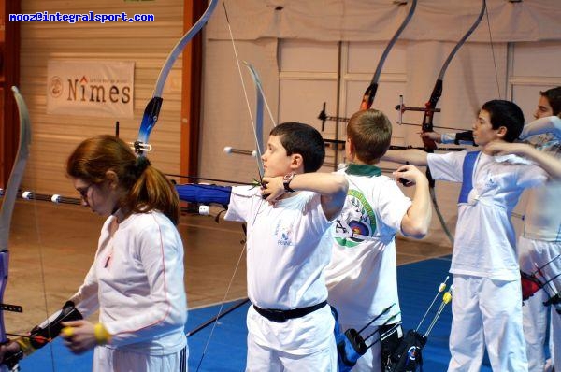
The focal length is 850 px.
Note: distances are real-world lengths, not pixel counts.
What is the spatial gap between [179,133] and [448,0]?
3940mm

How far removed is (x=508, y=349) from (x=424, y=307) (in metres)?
2.23

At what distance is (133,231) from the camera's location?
80.7 inches

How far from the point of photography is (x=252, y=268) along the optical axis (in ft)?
8.59

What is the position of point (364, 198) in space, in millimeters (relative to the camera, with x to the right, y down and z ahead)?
(294, 44, 2996)

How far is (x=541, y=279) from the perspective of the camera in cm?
405

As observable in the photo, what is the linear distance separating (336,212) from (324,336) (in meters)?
0.39

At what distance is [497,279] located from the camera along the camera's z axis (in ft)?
11.5

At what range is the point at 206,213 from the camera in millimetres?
3189

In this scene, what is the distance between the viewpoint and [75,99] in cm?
1186

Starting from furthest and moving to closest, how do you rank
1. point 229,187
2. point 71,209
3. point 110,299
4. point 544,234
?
1. point 71,209
2. point 544,234
3. point 229,187
4. point 110,299

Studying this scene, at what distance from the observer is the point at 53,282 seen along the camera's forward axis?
637 cm

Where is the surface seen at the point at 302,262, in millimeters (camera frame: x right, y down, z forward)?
(66, 228, 2547)

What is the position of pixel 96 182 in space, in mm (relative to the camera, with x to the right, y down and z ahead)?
(-451, -8, 2092)

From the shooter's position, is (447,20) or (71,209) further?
(71,209)

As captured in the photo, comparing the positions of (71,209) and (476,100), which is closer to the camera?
(476,100)

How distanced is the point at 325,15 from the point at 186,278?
13.1 ft

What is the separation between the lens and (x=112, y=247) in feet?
6.99

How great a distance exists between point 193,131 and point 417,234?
806cm

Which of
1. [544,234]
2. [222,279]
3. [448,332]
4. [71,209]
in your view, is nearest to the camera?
[544,234]

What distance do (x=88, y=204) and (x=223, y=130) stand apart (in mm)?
8329

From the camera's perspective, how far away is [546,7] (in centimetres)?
790

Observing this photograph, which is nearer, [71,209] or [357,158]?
[357,158]
